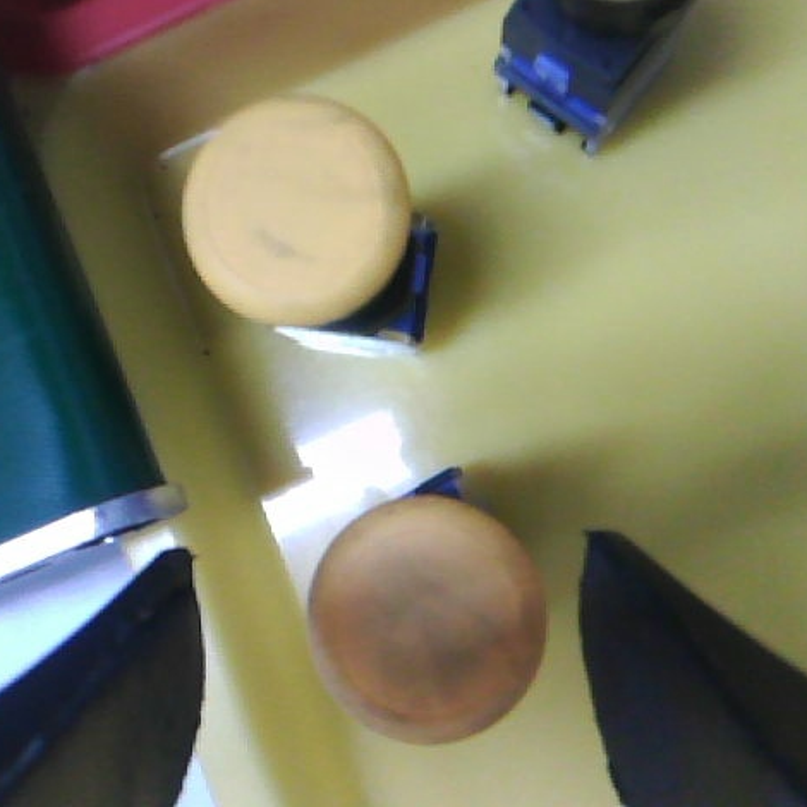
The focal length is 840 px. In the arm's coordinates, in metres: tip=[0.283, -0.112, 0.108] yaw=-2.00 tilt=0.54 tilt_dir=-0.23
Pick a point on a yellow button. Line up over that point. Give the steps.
Yellow button: pixel (294, 198)
Going straight down, the gripper lands at: (416, 597)
Error right in the image: about -0.017 m
Error up in the image: about 0.065 m
Image right, in the arm's axes = (cos(yaw), sin(yaw)) = (cos(-2.00), sin(-2.00)) = (-0.416, -0.909)
Image up, in the arm's axes = (-sin(yaw), cos(yaw)) = (0.909, -0.416)
Move = error right * image right + error up * image up = -0.017 * (-0.416, -0.909) + 0.065 * (0.909, -0.416) = (0.066, -0.012) m
Goal = tip + move = (0.283, -0.112) + (0.066, -0.012) = (0.349, -0.124) m
Length of the move = sqrt(0.066^2 + (-0.012)^2) = 0.067 m
Lined up before moving (within 0.02 m)? 0.067 >= 0.02, so no
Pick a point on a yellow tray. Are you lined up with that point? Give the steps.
Yellow tray: pixel (680, 356)
Going straight down, the gripper lands at: (416, 597)
Error right in the image: about 0.059 m
Error up in the image: about 0.050 m
Image right, in the arm's axes = (cos(yaw), sin(yaw)) = (cos(-2.00), sin(-2.00)) = (-0.416, -0.909)
Image up, in the arm's axes = (-sin(yaw), cos(yaw)) = (0.909, -0.416)
Move = error right * image right + error up * image up = 0.059 * (-0.416, -0.909) + 0.050 * (0.909, -0.416) = (0.021, -0.074) m
Goal = tip + move = (0.283, -0.112) + (0.021, -0.074) = (0.304, -0.186) m
Length of the move = sqrt(0.021^2 + (-0.074)^2) = 0.077 m
Lined up (within 0.02 m)? 0.077 >= 0.02, so no
